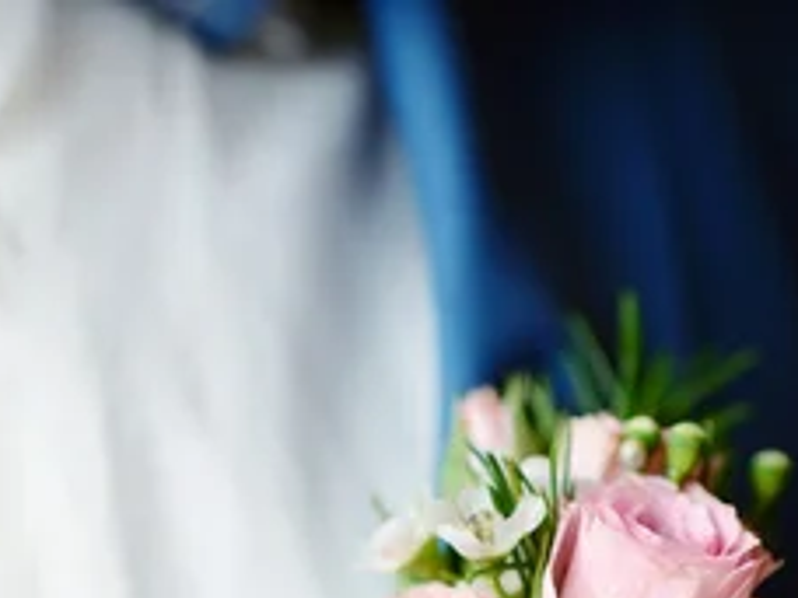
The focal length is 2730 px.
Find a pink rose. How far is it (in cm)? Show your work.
Location: (652, 568)
Edges: (547, 575), (771, 564)
Size in pixels = √((771 - 547)² + (575 - 564)²) = 224 px
Physical size ≈ 2.6 cm
Depth = focal length · physical size / size in pixels = 2730 · 2.6 / 224 = 31.7 cm
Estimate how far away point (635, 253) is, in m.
0.41
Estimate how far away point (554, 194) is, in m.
0.40
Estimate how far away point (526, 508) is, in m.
0.32
